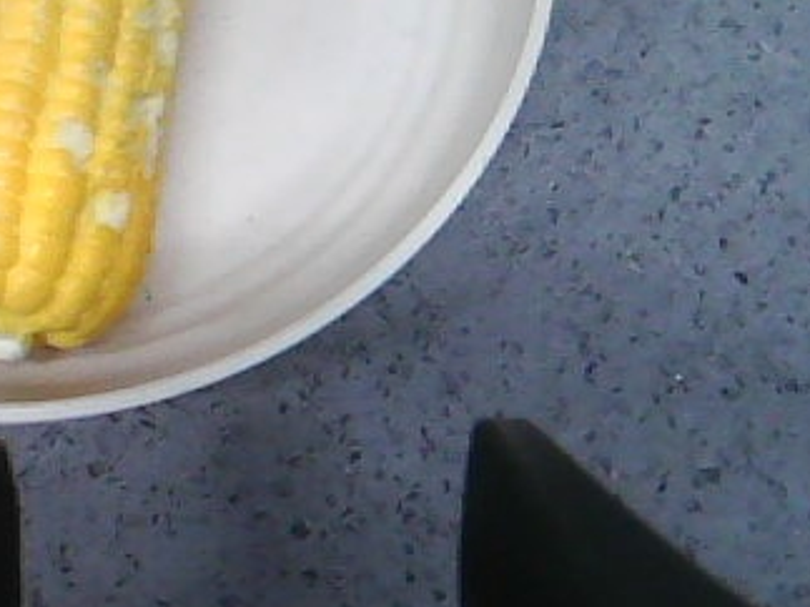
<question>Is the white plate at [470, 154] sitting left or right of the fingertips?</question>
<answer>right</answer>
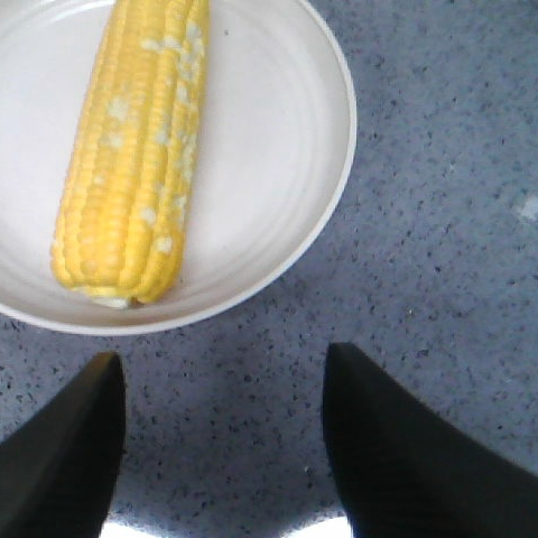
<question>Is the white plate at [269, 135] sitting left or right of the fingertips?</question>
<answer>right</answer>
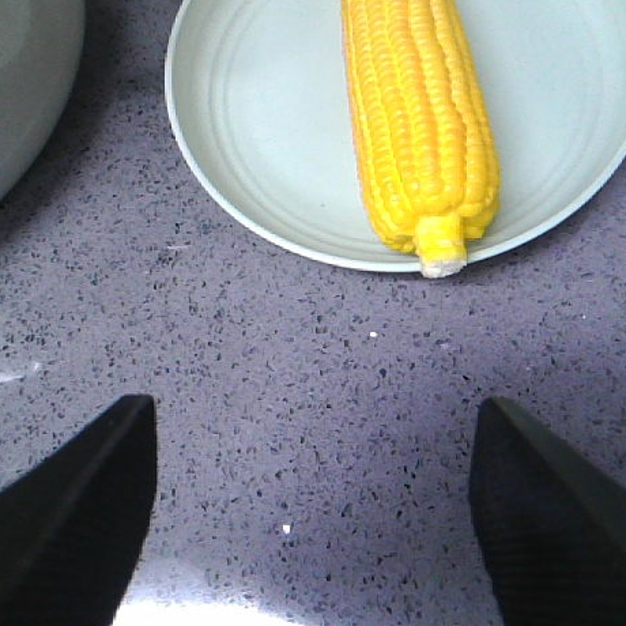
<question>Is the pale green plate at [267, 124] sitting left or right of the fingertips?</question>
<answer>left</answer>
